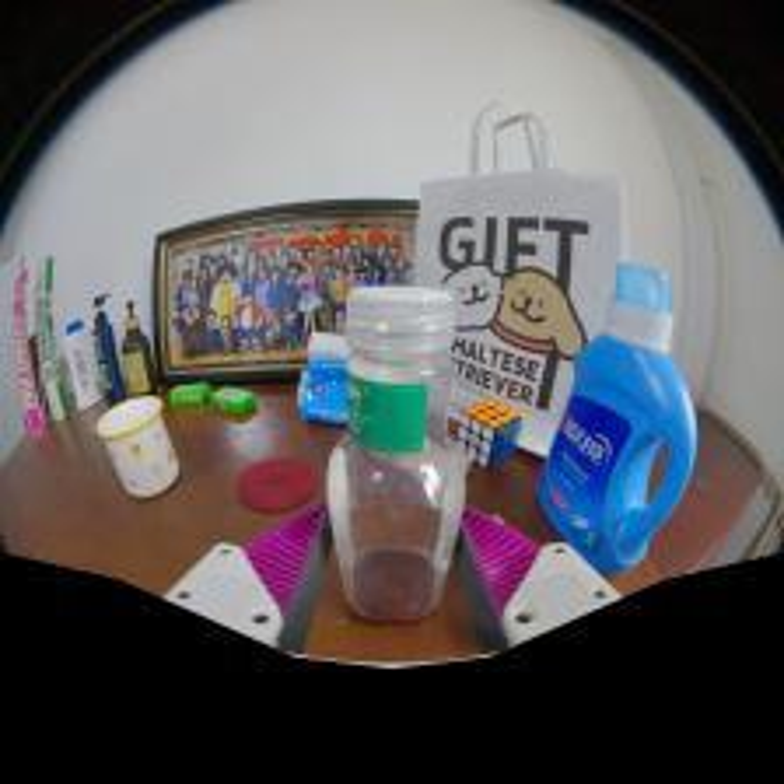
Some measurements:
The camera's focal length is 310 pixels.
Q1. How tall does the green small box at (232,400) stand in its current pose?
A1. Approximately 0.022 meters

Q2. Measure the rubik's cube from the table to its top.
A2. Approximately 0.059 meters

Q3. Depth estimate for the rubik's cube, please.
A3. Approximately 0.316 meters

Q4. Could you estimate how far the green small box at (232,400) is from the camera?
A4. Approximately 0.436 meters

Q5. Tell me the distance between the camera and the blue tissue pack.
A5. Approximately 0.411 meters

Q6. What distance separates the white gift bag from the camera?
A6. Approximately 0.294 meters

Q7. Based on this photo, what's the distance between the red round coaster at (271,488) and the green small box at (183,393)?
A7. Approximately 0.316 meters

